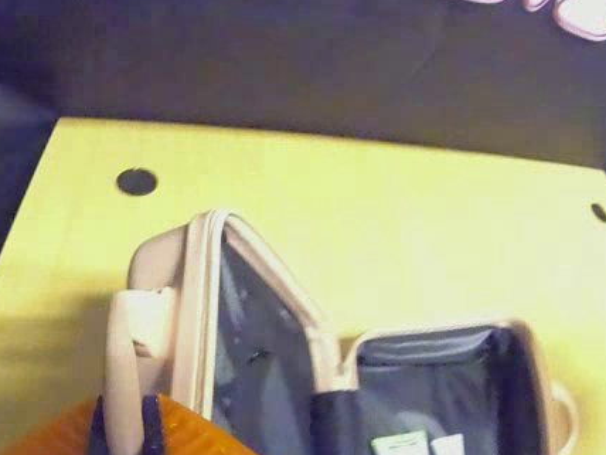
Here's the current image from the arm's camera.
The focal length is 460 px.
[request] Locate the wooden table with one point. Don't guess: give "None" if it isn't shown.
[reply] [384, 186]
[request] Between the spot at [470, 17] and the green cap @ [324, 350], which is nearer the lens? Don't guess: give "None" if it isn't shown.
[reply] None
